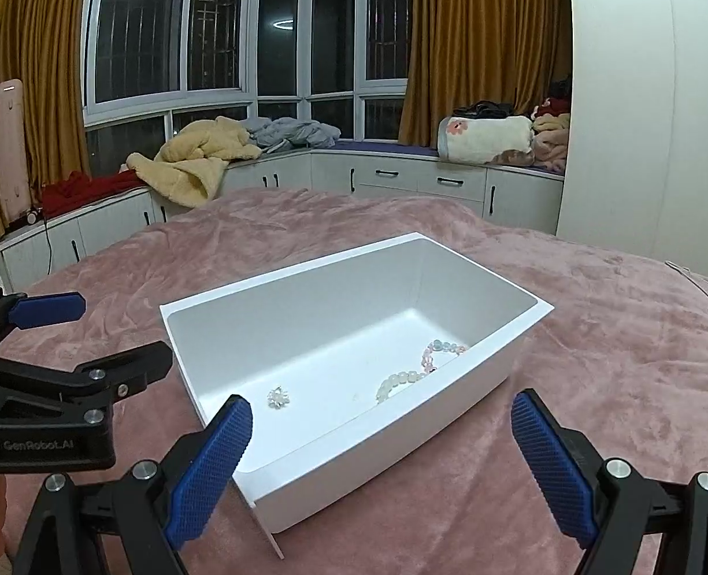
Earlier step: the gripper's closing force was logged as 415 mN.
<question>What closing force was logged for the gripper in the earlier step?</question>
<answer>The logged closing force was 415 mN.</answer>
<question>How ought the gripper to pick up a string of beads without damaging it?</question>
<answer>Gently, with a light grip.</answer>
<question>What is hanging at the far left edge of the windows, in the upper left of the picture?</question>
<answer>A mustard-brown curtain.</answer>
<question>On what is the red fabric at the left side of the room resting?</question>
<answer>The white cabinets.</answer>
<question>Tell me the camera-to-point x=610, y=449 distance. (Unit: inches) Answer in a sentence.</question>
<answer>Seen from the camera, point x=610, y=449 lies at a depth of 9.4 inches.</answer>
